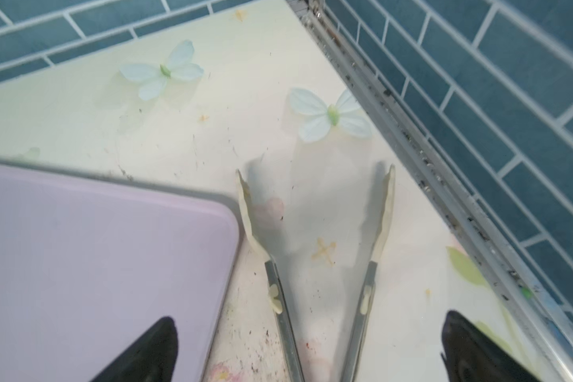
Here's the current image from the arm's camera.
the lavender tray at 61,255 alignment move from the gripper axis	left by 0.233 metres / down by 0.094 metres
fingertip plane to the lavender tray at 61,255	0.140 metres
